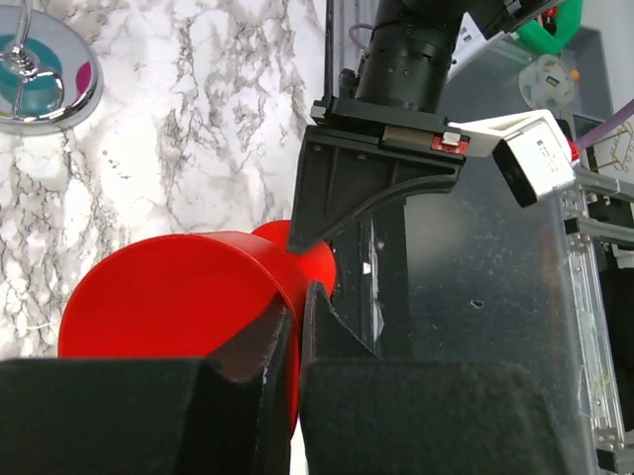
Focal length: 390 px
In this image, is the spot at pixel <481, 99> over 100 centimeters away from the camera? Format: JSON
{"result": false}
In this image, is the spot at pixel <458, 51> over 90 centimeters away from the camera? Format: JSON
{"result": false}
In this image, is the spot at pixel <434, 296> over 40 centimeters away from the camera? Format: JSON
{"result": true}
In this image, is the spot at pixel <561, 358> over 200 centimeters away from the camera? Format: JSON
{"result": false}
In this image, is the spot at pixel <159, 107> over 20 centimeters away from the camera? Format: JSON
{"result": true}
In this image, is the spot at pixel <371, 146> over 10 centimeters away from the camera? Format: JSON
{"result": true}
